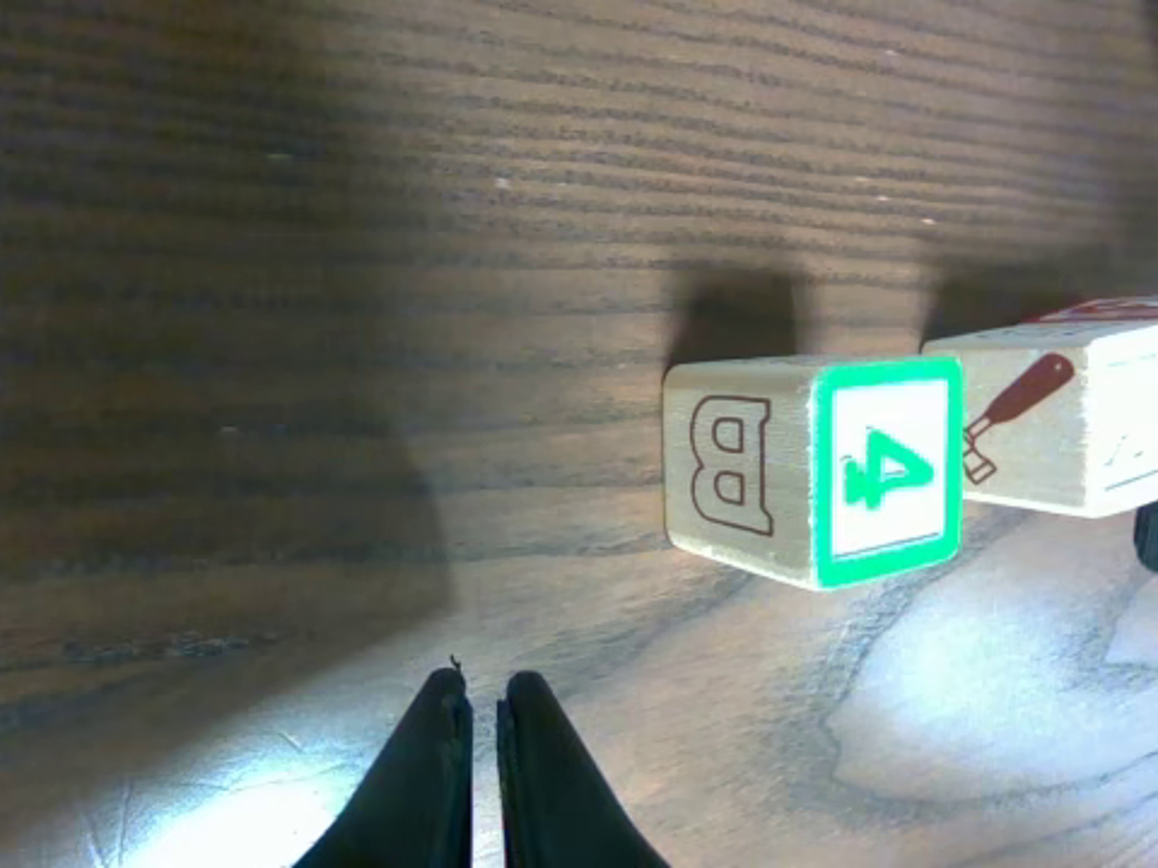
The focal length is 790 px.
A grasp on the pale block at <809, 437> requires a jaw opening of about 1.6 in.
